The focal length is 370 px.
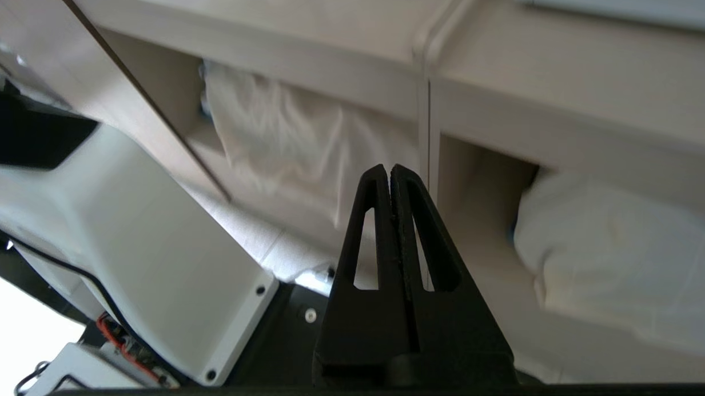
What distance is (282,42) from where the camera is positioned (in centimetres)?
50.5

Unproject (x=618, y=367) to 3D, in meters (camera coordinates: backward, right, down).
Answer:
(-0.777, 0.567, 0.361)

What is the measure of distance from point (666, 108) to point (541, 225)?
35.7cm

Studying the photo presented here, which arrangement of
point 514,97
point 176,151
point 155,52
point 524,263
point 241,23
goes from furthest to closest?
point 176,151 > point 155,52 > point 524,263 > point 241,23 > point 514,97

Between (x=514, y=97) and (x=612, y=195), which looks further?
(x=612, y=195)

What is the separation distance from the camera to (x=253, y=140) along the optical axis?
3.351 ft

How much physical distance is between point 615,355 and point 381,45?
0.776m

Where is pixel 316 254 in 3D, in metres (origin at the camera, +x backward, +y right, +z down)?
(-1.297, -0.126, 0.194)

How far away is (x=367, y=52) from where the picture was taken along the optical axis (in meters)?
0.436

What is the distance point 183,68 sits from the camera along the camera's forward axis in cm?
105.6

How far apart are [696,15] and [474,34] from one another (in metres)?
0.203

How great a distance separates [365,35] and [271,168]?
618mm

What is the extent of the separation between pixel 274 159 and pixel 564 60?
772 mm

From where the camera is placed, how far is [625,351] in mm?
711

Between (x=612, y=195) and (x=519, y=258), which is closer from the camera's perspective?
(x=612, y=195)

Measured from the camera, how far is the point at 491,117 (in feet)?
1.352

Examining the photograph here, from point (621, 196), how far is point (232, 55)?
0.637 metres

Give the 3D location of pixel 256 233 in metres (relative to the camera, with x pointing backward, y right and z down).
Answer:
(-1.391, -0.359, 0.131)

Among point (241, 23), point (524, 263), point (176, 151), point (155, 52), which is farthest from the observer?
point (176, 151)

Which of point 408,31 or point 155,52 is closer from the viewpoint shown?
point 408,31

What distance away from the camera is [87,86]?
1.211m

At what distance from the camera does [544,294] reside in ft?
2.332

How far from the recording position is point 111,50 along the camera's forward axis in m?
0.888
